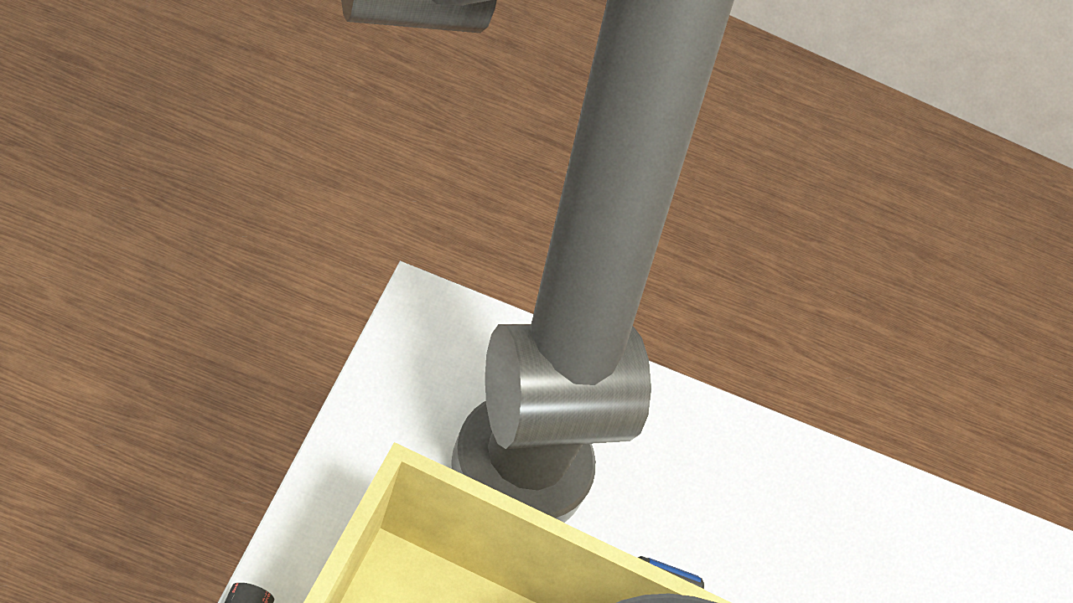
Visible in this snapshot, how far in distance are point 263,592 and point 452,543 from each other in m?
0.146

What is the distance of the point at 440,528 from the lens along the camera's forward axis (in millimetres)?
746

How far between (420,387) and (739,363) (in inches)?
55.87

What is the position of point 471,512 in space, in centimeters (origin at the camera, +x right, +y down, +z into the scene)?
(-4.8, 15.7, 71.1)

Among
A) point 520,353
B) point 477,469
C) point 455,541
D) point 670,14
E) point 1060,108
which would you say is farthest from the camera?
point 1060,108

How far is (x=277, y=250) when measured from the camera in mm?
2030

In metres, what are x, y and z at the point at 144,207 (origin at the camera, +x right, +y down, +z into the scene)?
(-0.823, -0.198, 2.008)

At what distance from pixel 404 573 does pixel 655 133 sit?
40.9 cm

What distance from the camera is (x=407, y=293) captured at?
938 mm

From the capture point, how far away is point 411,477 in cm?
70.5

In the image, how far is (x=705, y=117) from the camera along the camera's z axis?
8.850ft

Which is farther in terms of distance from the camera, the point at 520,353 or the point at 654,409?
the point at 654,409

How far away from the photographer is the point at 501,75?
8.448 ft

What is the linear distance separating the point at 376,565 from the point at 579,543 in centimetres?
17.8

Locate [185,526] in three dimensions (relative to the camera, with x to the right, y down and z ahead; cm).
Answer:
(-59.7, 38.3, 162.9)

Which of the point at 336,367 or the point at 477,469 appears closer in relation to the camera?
the point at 477,469

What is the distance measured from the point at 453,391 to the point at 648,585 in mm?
275

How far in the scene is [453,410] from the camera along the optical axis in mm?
871

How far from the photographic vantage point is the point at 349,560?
657 mm

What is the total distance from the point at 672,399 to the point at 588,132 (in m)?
0.413

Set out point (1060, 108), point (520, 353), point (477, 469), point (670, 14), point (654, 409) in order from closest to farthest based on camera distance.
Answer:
point (670, 14)
point (520, 353)
point (477, 469)
point (654, 409)
point (1060, 108)

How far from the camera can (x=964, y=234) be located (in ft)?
8.798
